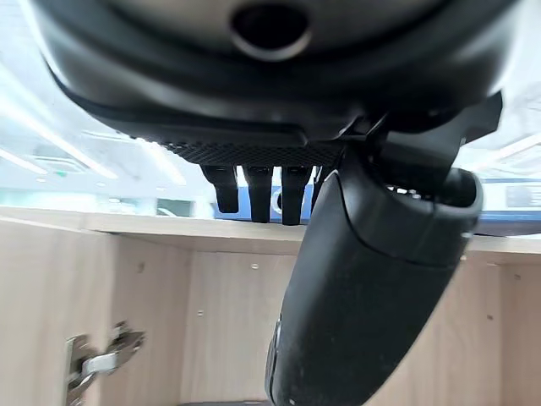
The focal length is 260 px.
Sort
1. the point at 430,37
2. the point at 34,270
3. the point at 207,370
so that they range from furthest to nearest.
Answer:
1. the point at 207,370
2. the point at 34,270
3. the point at 430,37

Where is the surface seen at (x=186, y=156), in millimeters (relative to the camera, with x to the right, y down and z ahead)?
(-33, -19, 88)

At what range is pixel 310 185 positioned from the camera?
6.40 inches

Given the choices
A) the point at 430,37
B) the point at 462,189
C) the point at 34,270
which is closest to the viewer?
the point at 430,37

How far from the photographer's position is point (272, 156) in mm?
85

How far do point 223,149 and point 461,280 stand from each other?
1.888 ft

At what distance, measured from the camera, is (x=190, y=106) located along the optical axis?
54mm

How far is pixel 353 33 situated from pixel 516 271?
1.924ft

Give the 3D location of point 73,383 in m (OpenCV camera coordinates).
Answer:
(-0.158, 0.129, 0.194)

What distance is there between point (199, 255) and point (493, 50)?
464 millimetres

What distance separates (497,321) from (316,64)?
0.661 m

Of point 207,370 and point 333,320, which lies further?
point 207,370

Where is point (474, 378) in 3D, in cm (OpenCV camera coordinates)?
(36.5, 31.5, 49.3)

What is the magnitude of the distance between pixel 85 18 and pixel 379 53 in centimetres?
4.8

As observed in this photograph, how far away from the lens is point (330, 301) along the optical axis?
2.79 inches

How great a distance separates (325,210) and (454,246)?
3.1 cm

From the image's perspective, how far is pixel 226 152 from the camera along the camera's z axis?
0.084 m

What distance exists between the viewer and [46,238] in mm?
182

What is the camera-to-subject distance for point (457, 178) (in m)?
0.062

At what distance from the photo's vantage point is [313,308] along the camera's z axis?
0.075 metres

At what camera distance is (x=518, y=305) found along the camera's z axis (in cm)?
44.7

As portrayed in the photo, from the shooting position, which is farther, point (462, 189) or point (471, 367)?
point (471, 367)

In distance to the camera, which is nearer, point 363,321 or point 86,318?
point 363,321
